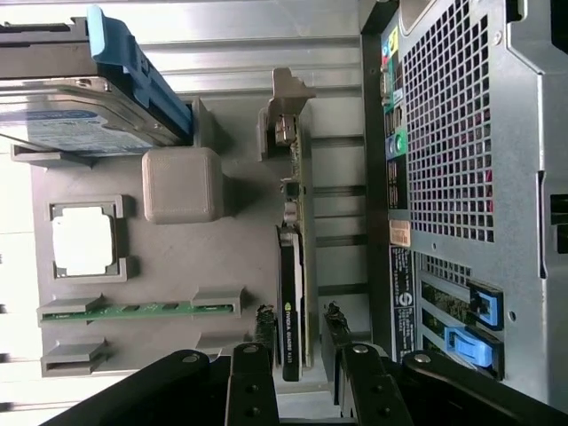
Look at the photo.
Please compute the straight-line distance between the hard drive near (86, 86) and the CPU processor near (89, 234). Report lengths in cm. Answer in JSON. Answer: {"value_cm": 15.8}
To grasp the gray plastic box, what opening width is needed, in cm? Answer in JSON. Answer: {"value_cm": 3.0}
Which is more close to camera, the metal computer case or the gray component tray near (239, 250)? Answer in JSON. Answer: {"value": "metal computer case"}
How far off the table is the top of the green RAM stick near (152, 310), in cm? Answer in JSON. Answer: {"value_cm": 3.2}
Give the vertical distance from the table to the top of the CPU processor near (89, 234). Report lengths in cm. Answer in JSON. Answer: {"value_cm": 2.4}
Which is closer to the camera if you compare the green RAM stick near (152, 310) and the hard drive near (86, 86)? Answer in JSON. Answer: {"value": "hard drive"}
